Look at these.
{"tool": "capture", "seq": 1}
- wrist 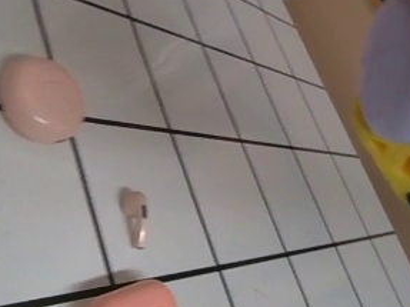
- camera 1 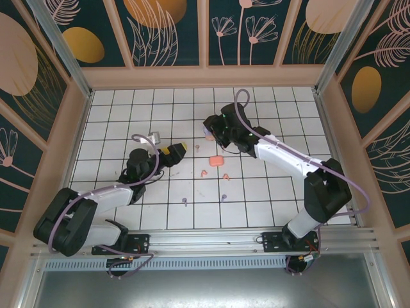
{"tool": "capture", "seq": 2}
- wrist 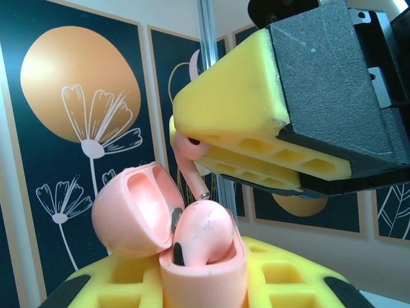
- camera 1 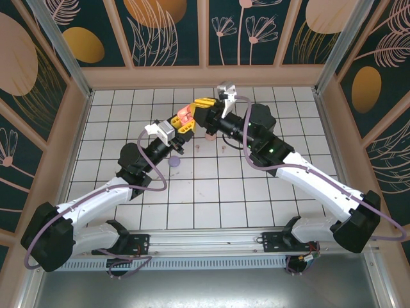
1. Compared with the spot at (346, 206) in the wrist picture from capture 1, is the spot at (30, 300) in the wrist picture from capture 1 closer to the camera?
yes
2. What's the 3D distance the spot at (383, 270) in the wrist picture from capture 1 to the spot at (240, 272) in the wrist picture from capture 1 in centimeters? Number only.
27.0
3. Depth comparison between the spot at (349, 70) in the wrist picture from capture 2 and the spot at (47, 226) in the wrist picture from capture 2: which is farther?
spot at (47, 226) in the wrist picture from capture 2
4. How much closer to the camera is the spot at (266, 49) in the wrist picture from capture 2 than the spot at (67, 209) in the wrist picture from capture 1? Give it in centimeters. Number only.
21.9
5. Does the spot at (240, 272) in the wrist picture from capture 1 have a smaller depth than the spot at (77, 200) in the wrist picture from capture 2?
yes
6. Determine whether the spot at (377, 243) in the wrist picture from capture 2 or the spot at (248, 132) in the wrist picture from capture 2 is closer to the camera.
spot at (248, 132) in the wrist picture from capture 2
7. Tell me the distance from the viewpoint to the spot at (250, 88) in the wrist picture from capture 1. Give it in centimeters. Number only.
55.8
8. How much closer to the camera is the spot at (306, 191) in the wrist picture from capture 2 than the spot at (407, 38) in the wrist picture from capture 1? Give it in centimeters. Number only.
4.7
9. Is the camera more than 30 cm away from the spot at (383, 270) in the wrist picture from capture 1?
yes
